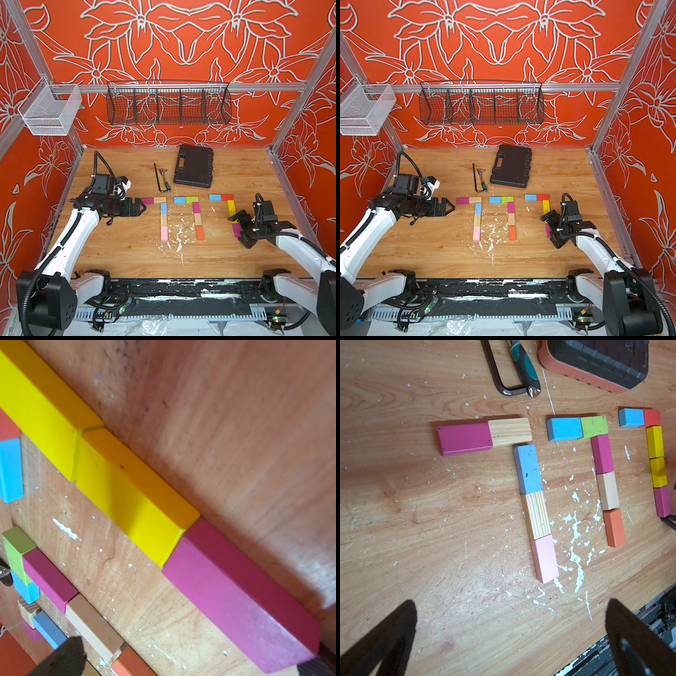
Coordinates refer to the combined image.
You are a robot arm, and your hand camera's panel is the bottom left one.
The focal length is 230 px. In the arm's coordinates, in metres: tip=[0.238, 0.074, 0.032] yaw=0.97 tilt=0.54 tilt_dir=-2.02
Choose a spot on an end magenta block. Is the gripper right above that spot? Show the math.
End magenta block: at (240, 598)
Going straight down, the gripper lands at: (221, 601)
Error right in the picture ≈ 0.013 m
Error up in the picture ≈ 0.023 m
Picture right, in the arm's axes = (cos(yaw), sin(yaw)) = (cos(0.97), sin(0.97)) = (0.565, 0.825)
Picture up, in the arm's axes = (-sin(yaw), cos(yaw)) = (-0.825, 0.565)
Move = error right · picture right + error up · picture up = 0.013 · (0.565, 0.825) + 0.023 · (-0.825, 0.565) = (-0.012, 0.024) m
Target = tip + move = (0.238, 0.074) + (-0.012, 0.024) = (0.226, 0.098) m
Distance to move = √((-0.012)² + 0.024²) = 0.027 m
Lined up (within 0.02 m)? 0.027 ≥ 0.02, so no
